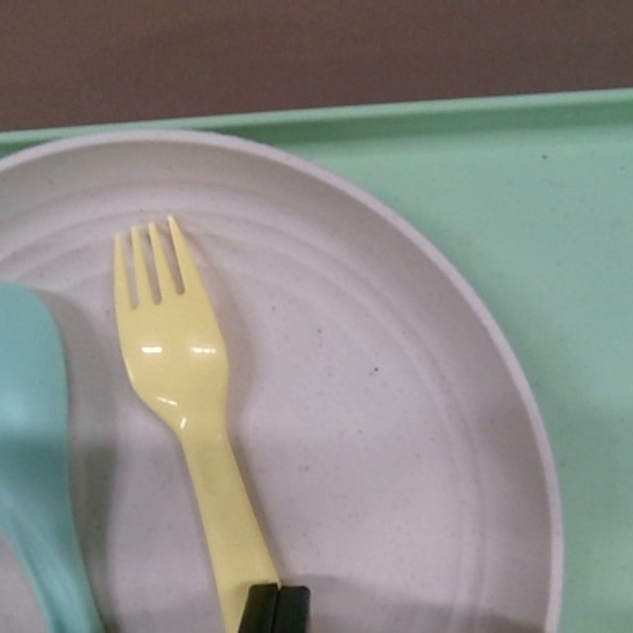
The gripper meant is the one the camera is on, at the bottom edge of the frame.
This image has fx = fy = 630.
Relative to where the hand is now, is the plate @ (398, 422) left or right? Answer: Right.
what's the forward distance to the plate @ (398, 422) from the fingertips along the gripper's axis Answer: ~1 centimetre.
What translation, sideways and vertical only, points the jaws at the fork @ (179, 349)? Answer: Left: 3 centimetres, then up: 7 centimetres.
Tell me how much farther the gripper must advance to line up with the fork @ (179, 349). Answer: ~1 centimetre.
Which direction, up or down in its own view, must the hand go to point right at the plate @ (398, 422)? Answer: Up.
